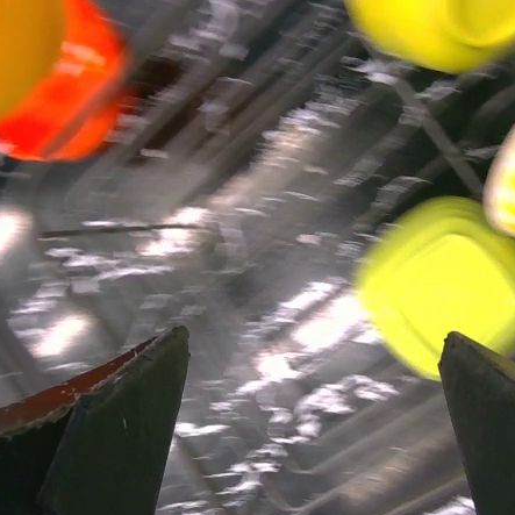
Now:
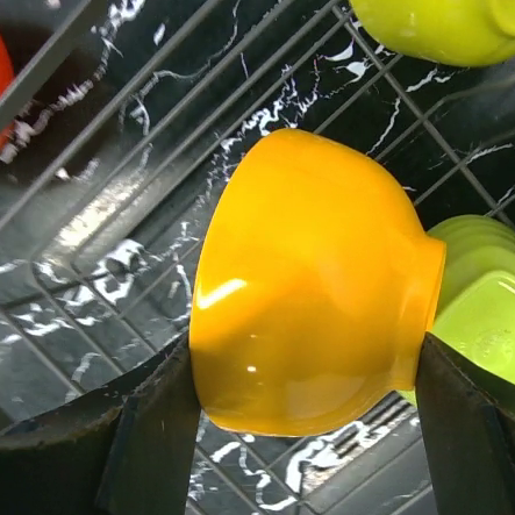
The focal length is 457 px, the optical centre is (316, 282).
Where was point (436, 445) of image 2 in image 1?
on the gripper
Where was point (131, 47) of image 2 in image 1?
[204, 58]
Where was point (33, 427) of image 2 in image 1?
on the gripper
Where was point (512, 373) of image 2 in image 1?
[469, 326]
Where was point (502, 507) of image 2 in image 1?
on the gripper
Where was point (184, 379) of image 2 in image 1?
on the gripper
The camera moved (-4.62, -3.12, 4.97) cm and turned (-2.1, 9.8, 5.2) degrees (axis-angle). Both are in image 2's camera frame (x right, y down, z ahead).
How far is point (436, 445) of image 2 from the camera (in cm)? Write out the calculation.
In image 1: it moves with the camera, so can't triangulate
Estimated depth ≈ 11.8 cm
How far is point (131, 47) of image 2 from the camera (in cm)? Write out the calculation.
In image 1: (204, 58)
Lens distortion: small
With the camera's turn undone = (204, 58) rotated by (2.1, -9.8, -5.2) degrees = (91, 37)
Parallax in x = 91 - 131 = -40 px
Pixels from centre = 91 - 316 = -225 px
Depth = (focal length · move right - pixels from centre · move ahead) / parallax = (457 · (-4.62) - (-225) · 4.97) / (-40) = (-2111.34 - (-1118.25)) / (-40) = -993.09 / (-40) = 24.8 cm
